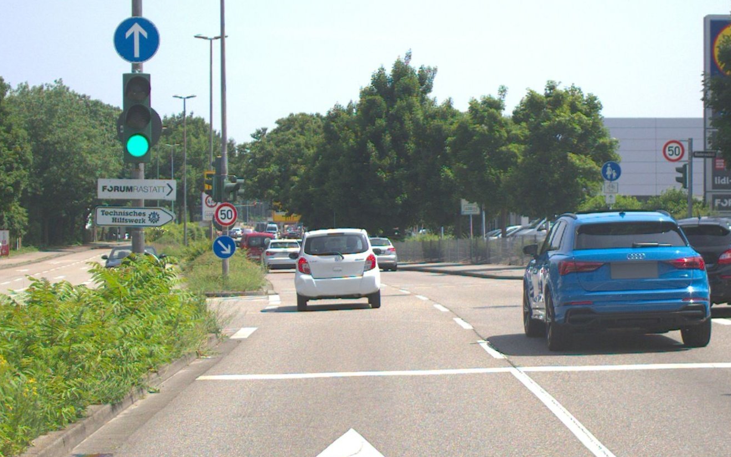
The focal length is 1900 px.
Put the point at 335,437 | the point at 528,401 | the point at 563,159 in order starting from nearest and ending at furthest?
the point at 335,437
the point at 528,401
the point at 563,159

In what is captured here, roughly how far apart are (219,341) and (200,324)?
5.01 ft

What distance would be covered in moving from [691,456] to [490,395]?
4.45 m

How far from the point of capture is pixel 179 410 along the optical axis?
15943mm

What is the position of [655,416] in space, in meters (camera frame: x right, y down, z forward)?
(2.24, 1.45, 14.66)

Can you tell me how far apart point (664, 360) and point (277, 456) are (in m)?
8.26

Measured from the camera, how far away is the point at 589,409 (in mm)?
15237

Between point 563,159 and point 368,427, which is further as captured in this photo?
point 563,159

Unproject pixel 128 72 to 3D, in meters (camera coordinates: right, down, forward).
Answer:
(-3.04, -1.99, 24.35)

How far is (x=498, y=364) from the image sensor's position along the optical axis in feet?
66.0

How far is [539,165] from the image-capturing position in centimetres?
6709

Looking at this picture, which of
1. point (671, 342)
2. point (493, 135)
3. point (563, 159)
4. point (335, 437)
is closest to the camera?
point (335, 437)

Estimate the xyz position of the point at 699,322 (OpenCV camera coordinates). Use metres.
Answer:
(3.70, 1.04, 21.07)

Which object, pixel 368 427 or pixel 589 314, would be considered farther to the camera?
pixel 589 314

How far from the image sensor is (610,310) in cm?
2094

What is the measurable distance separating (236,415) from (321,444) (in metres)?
2.16

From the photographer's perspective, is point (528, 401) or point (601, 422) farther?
point (528, 401)

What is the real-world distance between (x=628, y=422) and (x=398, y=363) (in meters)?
6.62

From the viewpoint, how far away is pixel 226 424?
48.2ft

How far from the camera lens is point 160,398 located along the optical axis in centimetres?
1712

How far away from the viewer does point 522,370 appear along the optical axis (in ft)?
62.7

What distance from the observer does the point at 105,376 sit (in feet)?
46.4

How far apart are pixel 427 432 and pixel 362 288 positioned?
21037 mm
